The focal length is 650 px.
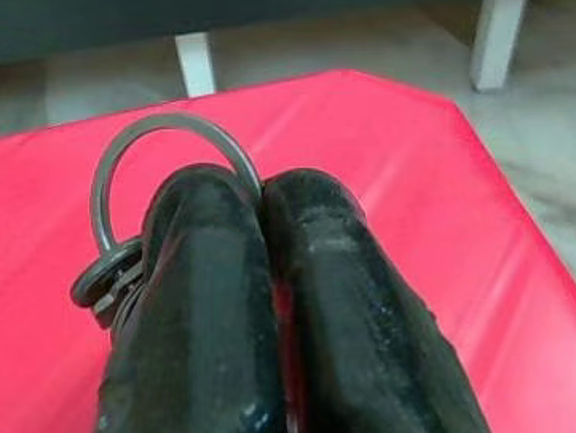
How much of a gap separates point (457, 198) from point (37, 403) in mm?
151

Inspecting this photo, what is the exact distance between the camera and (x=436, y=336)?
2.59 inches

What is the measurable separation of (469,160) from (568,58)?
81.4 cm

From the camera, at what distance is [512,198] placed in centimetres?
23.2

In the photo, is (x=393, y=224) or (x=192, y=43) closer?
(x=393, y=224)

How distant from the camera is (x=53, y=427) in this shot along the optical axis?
18.4cm

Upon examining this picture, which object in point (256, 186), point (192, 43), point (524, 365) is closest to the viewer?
point (256, 186)

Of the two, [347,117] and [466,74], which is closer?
[347,117]

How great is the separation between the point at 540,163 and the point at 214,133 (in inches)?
31.23

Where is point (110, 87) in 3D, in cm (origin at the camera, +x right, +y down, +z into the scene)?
(-27.2, -19.8, 96.5)

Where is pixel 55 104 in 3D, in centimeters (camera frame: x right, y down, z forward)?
(-35.2, -16.9, 94.5)

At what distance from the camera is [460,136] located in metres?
0.251

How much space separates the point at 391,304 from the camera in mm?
65

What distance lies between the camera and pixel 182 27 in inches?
27.26

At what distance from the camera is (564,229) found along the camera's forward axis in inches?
30.37

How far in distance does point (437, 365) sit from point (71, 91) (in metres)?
0.985

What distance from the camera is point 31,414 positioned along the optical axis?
0.187 m
